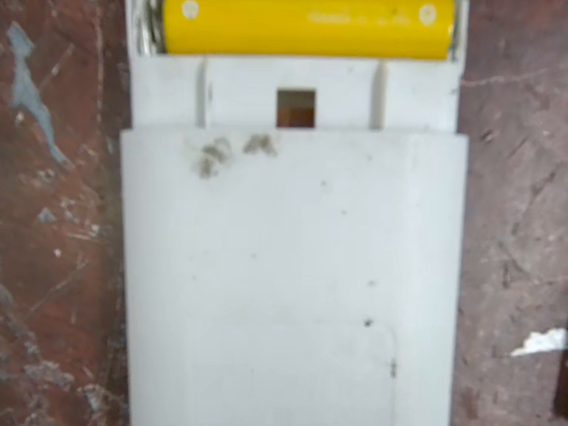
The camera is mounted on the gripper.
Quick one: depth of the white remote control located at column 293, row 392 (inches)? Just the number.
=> 3.0
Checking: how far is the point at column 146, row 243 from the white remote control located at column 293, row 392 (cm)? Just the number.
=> 3.1
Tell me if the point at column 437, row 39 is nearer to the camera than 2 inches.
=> No
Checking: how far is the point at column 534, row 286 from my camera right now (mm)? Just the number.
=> 97
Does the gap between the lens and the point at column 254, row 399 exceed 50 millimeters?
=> Yes
